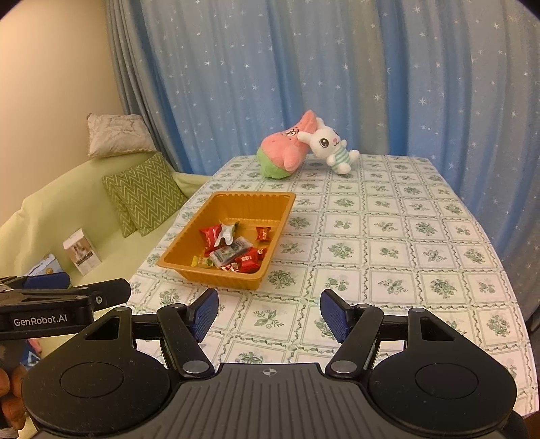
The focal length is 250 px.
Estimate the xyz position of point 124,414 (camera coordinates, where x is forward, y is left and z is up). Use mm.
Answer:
(36, 30, -37)

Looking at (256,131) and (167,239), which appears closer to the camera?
(167,239)

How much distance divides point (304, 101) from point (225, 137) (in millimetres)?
510

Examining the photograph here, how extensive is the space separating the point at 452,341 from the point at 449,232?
551 mm

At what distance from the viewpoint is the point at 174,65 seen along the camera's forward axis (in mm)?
1141

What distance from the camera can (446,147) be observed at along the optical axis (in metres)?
0.78

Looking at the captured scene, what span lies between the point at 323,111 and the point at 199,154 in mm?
849

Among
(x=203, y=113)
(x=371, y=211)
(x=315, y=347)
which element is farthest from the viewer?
(x=203, y=113)

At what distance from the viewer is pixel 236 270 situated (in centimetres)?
46.5

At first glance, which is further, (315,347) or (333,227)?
(333,227)

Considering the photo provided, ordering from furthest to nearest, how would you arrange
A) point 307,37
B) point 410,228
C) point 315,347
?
point 307,37, point 410,228, point 315,347

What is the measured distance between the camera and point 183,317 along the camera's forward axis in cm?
9.1

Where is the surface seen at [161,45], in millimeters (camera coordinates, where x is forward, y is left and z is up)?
(1067, 626, 1098)

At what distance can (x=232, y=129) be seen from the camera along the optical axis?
122.0 centimetres

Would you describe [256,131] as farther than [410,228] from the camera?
Yes

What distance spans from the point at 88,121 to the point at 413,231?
1.81m

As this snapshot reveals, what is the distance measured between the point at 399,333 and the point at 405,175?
775mm

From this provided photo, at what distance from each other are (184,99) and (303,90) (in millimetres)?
753

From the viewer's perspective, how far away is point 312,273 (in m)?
0.46

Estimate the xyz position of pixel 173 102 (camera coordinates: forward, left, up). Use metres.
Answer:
(1.297, 0.575, 0.794)

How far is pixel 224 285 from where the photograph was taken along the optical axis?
45.0 centimetres

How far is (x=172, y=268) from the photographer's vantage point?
16.80 inches

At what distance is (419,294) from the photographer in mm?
371
